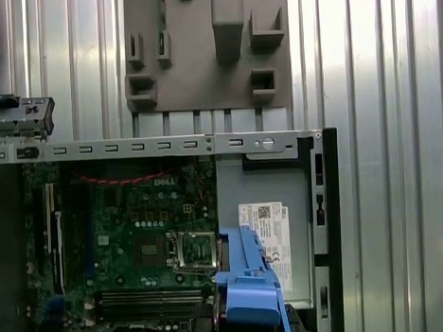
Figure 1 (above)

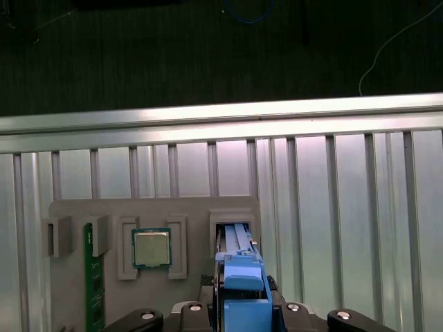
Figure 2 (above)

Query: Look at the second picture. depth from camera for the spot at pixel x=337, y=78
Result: About 42.2 inches.
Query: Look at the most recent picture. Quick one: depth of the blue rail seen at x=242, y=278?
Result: 4.7 inches from the camera.
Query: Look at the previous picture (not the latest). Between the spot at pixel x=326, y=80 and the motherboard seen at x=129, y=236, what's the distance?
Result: Best guess: 12.5 inches.
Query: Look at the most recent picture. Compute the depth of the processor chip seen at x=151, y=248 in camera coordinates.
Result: About 10.0 inches.
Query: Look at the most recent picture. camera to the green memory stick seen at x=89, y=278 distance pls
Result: About 9.6 inches.
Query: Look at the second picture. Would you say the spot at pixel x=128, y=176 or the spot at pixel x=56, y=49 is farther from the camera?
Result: The spot at pixel x=56, y=49, I'd say.
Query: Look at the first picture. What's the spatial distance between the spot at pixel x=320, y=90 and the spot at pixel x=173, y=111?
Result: ~7.5 inches
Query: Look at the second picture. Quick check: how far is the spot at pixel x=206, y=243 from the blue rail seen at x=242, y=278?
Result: 5.8 inches or so.
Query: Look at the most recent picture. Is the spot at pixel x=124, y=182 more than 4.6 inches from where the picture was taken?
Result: yes
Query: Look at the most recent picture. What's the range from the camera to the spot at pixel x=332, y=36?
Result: Roughly 42.3 inches from the viewpoint.
